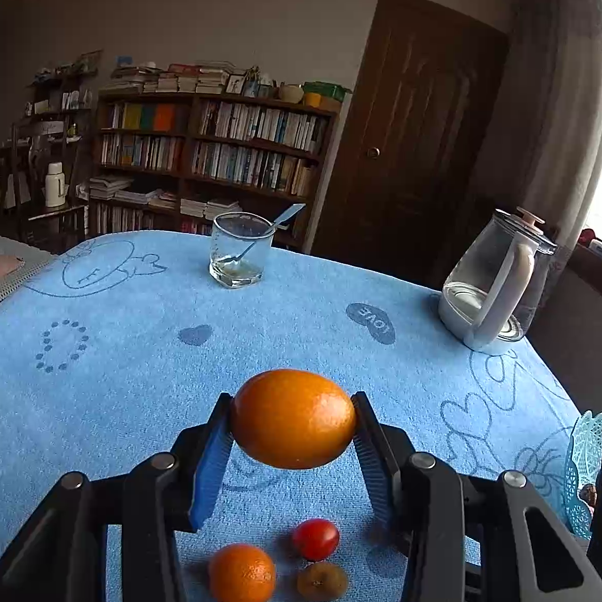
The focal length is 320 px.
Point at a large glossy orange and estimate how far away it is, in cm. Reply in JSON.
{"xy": [294, 417], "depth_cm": 9.6}
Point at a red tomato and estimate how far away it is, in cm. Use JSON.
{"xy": [315, 539], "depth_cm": 15.1}
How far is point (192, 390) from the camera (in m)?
0.24
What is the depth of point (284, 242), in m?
1.90
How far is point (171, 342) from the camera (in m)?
0.28
